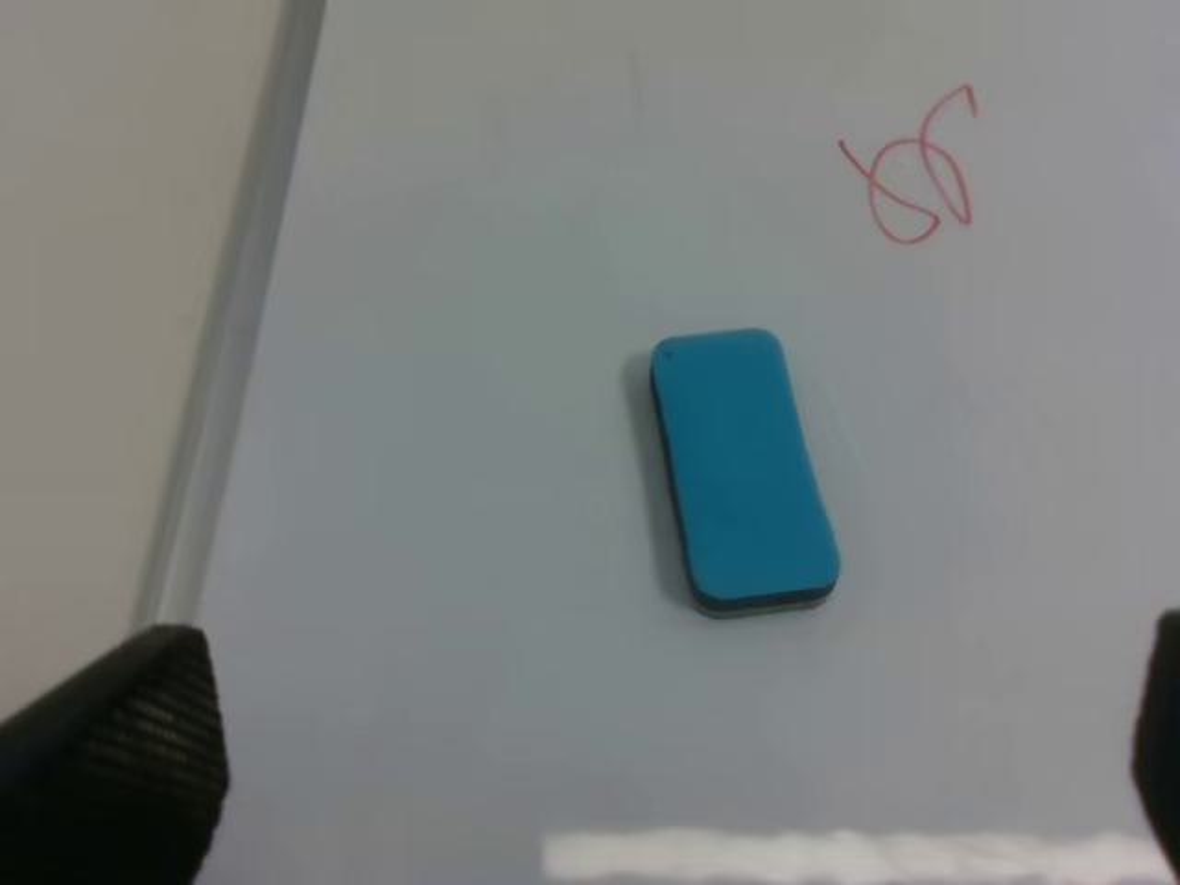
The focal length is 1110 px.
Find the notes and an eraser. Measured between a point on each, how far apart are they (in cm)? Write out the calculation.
Notes: at (913, 170), depth ≈ 46.0 cm
Eraser: at (742, 471), depth ≈ 38.2 cm
Offset across the image ≈ 14.5 cm
Depth offset = 46.0 − 38.2 = 7.8 cm
Distance = √(offset across the image² + depth offset²) = √(14.5² + 7.8²) = 16.5 cm
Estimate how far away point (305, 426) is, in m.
0.42
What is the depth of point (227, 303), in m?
0.46
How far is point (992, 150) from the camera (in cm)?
46.4
